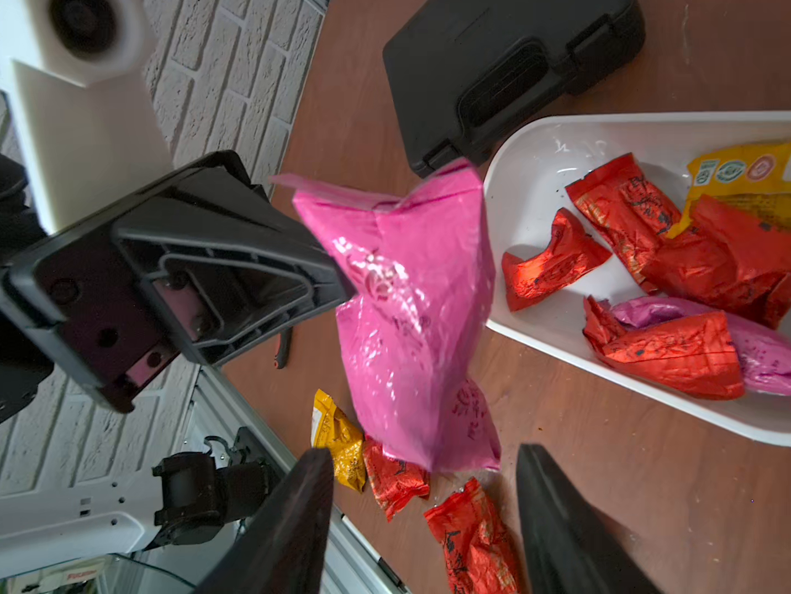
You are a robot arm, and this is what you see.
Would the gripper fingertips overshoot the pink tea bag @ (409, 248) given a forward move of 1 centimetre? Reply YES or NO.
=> NO
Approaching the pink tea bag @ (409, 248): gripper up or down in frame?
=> up
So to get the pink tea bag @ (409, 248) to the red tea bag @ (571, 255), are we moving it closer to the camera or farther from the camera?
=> farther
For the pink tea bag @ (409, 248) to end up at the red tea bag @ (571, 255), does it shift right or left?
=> right
